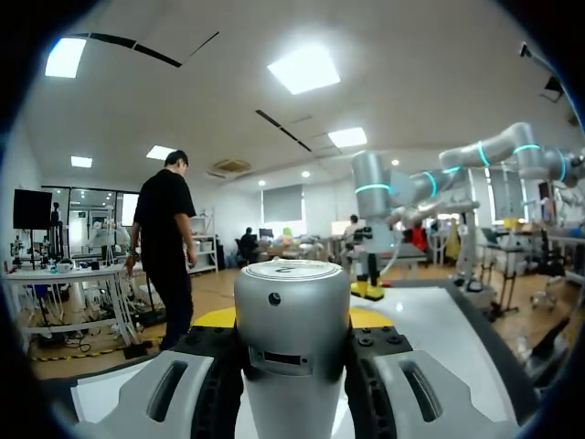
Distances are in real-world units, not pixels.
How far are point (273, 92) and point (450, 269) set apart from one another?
14.865 feet

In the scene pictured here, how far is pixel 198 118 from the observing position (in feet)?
7.26

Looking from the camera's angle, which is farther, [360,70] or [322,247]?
[322,247]

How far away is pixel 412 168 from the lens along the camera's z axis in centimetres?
442.3

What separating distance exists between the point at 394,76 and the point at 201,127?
2.77 meters

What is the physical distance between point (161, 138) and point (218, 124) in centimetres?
110.5

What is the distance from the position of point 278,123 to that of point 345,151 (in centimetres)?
177.5

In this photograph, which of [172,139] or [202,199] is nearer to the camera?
[172,139]

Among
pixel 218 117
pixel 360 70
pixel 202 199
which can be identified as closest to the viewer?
pixel 360 70

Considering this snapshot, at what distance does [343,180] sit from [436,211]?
13.725 feet

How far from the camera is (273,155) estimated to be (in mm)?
3952

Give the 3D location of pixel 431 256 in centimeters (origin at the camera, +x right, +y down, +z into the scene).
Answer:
(338.6, 76.2, 397.7)

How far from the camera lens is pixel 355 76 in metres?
1.62

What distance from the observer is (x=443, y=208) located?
1342 mm

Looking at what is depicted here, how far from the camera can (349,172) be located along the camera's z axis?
195.10 inches

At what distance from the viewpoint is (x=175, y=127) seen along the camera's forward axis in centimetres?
227.2

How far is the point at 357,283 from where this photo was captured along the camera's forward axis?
0.50 metres

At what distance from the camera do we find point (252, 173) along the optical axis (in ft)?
16.22

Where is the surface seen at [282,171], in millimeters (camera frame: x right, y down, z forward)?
(-354, -1364, 4692)

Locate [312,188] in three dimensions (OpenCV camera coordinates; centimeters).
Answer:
(44.2, -109.7, 561.3)

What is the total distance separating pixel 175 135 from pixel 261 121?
148.7 cm

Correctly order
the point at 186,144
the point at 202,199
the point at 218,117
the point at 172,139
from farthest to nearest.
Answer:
the point at 202,199 > the point at 186,144 > the point at 172,139 > the point at 218,117

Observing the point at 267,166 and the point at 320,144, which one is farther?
the point at 267,166
